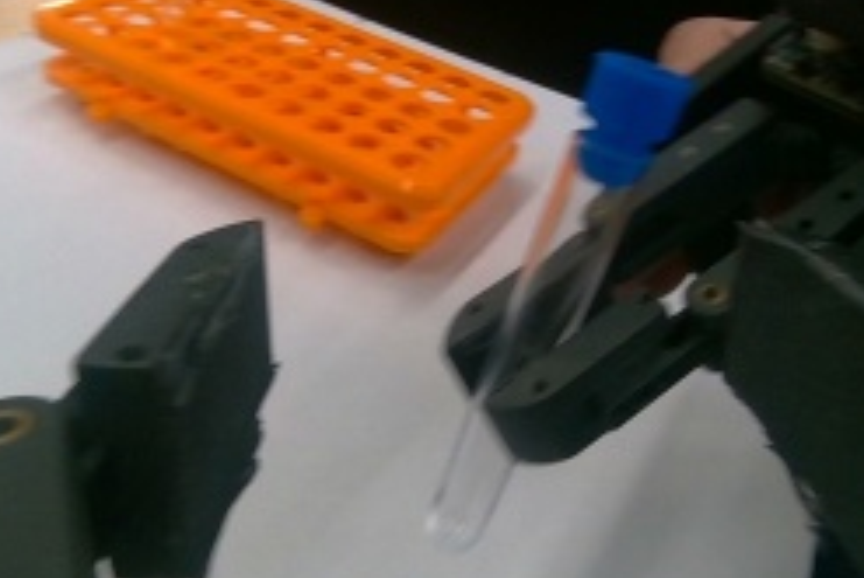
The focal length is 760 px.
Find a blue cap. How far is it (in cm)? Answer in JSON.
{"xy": [638, 96], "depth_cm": 11.8}
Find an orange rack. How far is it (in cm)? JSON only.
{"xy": [369, 131], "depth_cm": 34.8}
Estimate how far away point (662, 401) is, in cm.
31.0
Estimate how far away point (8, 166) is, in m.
0.364
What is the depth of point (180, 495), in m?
0.078
